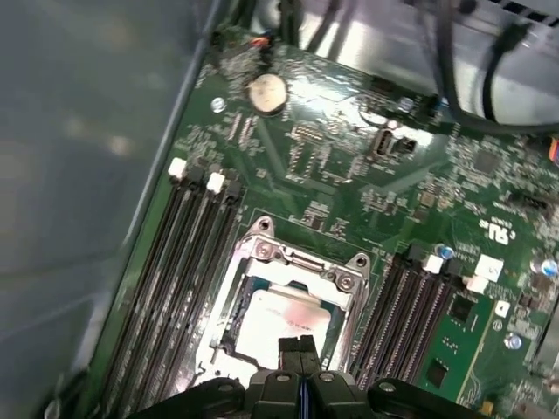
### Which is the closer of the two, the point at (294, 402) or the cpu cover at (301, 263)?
The point at (294, 402)

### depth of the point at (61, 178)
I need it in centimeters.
11 cm

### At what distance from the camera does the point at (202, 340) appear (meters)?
0.19 m

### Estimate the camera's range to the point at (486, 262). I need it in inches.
7 in

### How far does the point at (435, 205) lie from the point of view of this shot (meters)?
0.19 m

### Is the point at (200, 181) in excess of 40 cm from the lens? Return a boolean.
False

